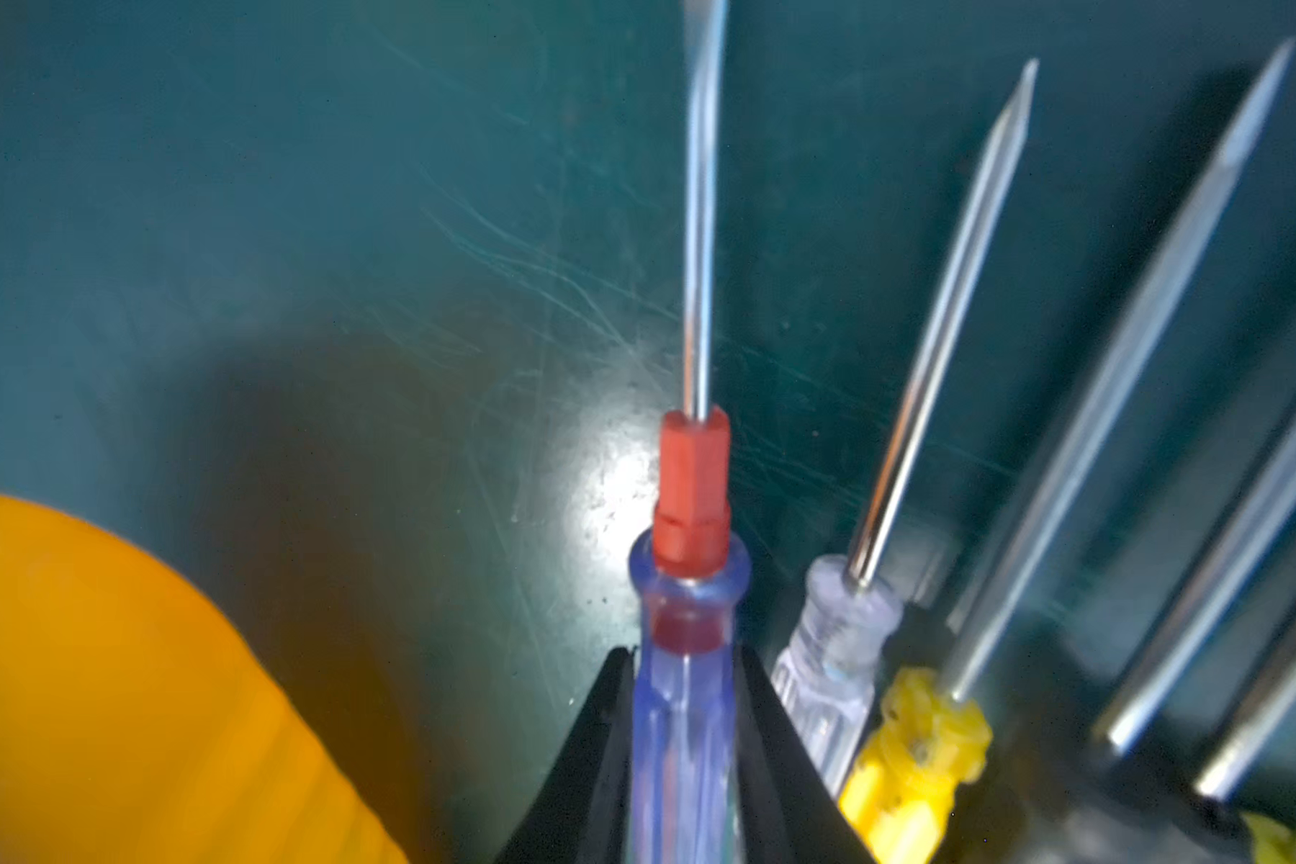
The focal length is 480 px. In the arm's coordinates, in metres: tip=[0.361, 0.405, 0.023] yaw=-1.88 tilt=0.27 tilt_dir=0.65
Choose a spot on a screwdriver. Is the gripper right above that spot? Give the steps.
Screwdriver: pixel (852, 613)
Going straight down, the gripper lands at: (672, 694)
Error right in the image ≈ 0.030 m
Error up in the image ≈ 0.024 m
Image right, in the arm's axes = (cos(yaw), sin(yaw)) = (cos(-1.88), sin(-1.88)) = (-0.304, -0.953)
Image up, in the arm's axes = (-sin(yaw), cos(yaw)) = (0.953, -0.304)
Move = error right * image right + error up * image up = 0.030 * (-0.304, -0.953) + 0.024 * (0.953, -0.304) = (0.014, -0.036) m
Goal = tip + move = (0.361, 0.405) + (0.014, -0.036) = (0.375, 0.369) m
Length of the move = sqrt(0.014^2 + (-0.036)^2) = 0.039 m
Lined up (within 0.02 m)? 0.039 >= 0.02, so no
